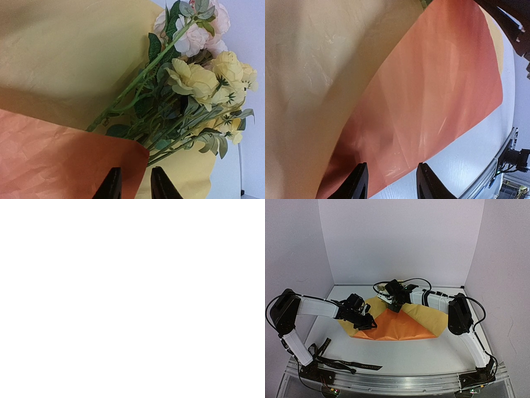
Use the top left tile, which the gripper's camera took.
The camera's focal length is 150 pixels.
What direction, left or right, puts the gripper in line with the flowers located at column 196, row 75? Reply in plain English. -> The answer is right.
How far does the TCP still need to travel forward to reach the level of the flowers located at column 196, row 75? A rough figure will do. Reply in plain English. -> 9 centimetres in the pointing direction.
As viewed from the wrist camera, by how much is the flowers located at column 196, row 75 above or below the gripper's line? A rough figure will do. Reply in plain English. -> Offset is 4 centimetres up.
